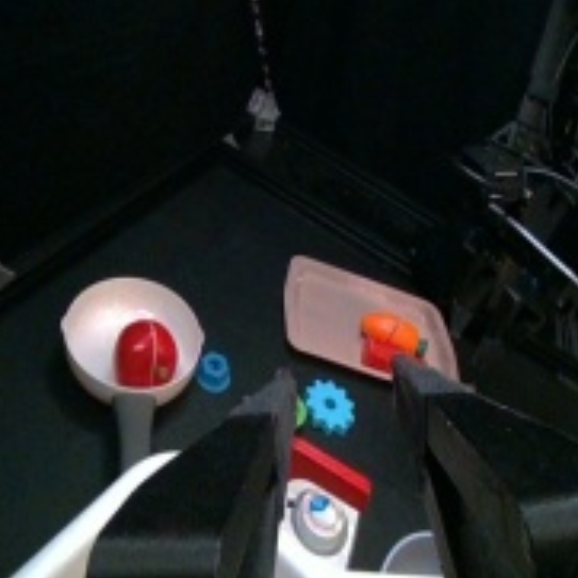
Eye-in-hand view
How far is the point at (426,167) to the blue gear seen at (330,403)? In centimeters, please. Roughly is fine. Use a full sentence.
Answer: Taking depth into account, the point at (426,167) and the blue gear seen at (330,403) are 51cm apart.
